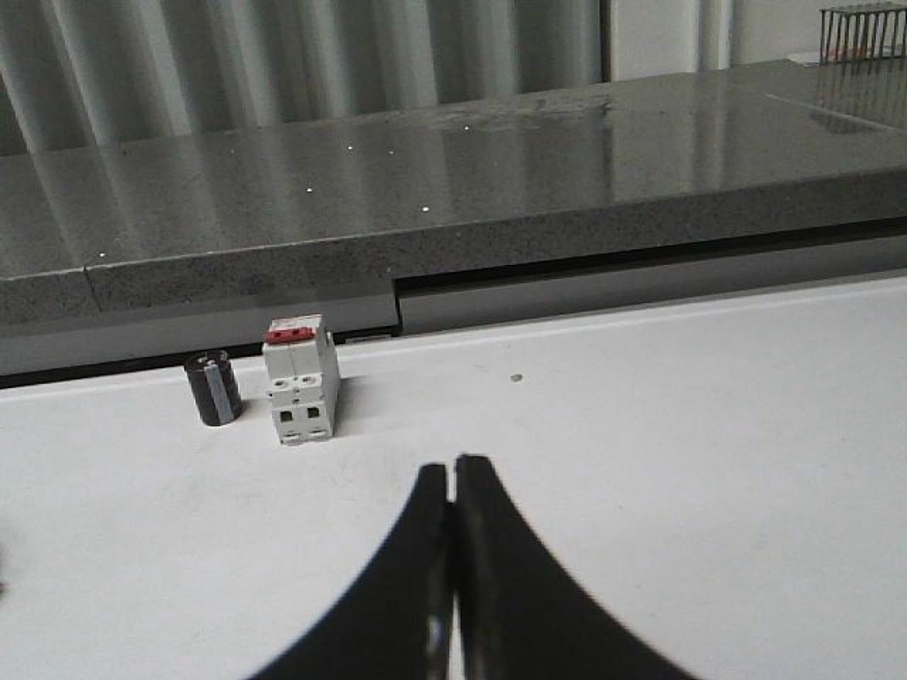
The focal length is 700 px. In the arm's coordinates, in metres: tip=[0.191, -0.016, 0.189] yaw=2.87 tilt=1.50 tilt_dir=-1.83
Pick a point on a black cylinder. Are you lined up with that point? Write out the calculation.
Black cylinder: at (209, 371)
Spot straight below the gripper: below the picture
Error right in the picture ≈ -0.187 m
Error up in the picture ≈ 0.325 m
Picture right, in the arm's axes = (cos(yaw), sin(yaw)) = (cos(2.87), sin(2.87)) = (-0.963, 0.268)
Picture up, in the arm's axes = (-sin(yaw), cos(yaw)) = (-0.268, -0.963)
Move = error right * picture right + error up * picture up = -0.187 * (-0.963, 0.268) + 0.325 * (-0.268, -0.963) = (0.093, -0.363) m
New position = tip + move = (0.191, -0.016) + (0.093, -0.363) = (0.284, -0.379) m
Distance to move = sqrt(0.093^2 + (-0.363)^2) = 0.375 m
Lined up (within 0.02 m)? 0.375 >= 0.02, so no
